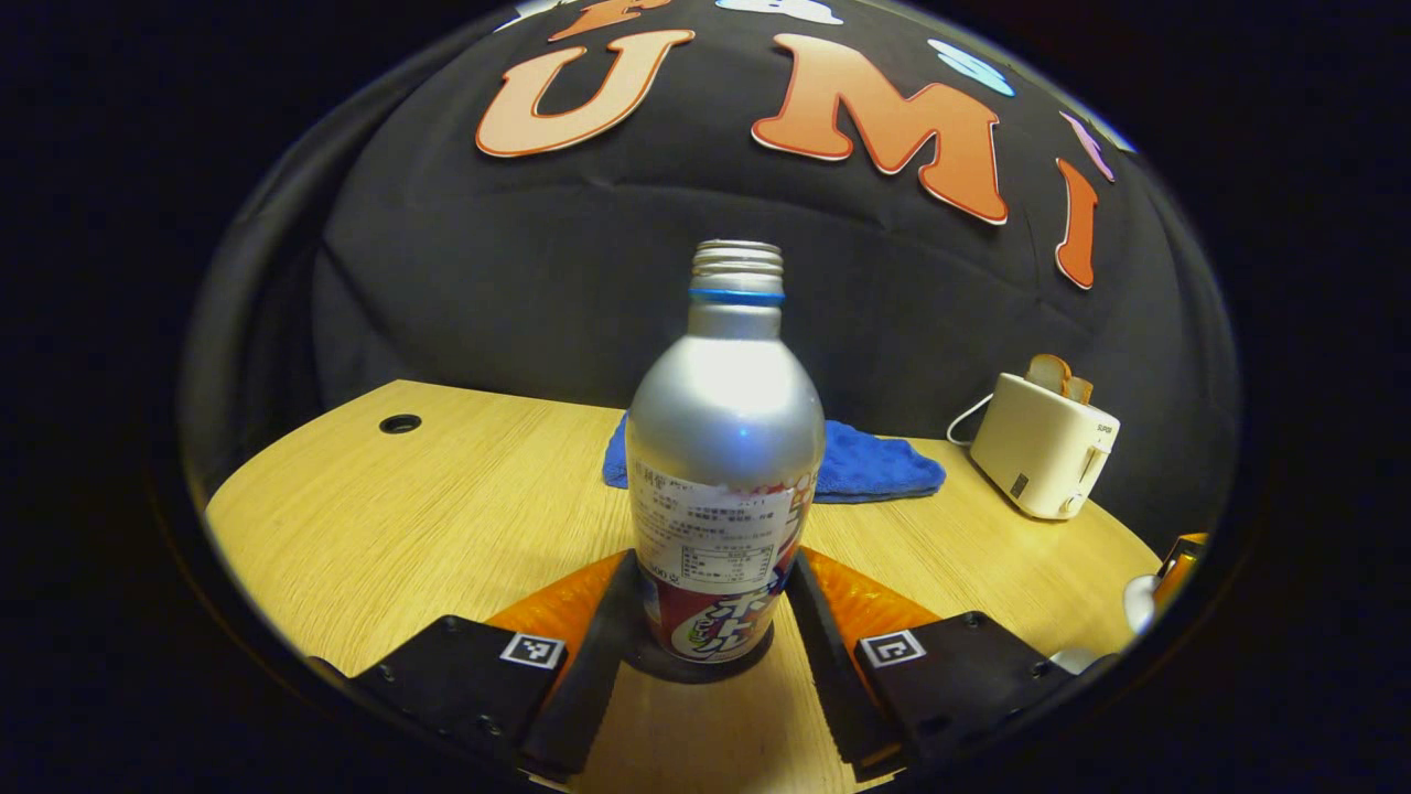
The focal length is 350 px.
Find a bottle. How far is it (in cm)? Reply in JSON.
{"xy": [728, 411], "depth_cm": 8.0}
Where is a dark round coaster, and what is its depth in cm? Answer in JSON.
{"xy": [648, 657], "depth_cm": 11.4}
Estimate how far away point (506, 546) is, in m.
0.166
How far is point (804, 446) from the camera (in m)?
0.085
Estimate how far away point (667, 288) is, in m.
0.371
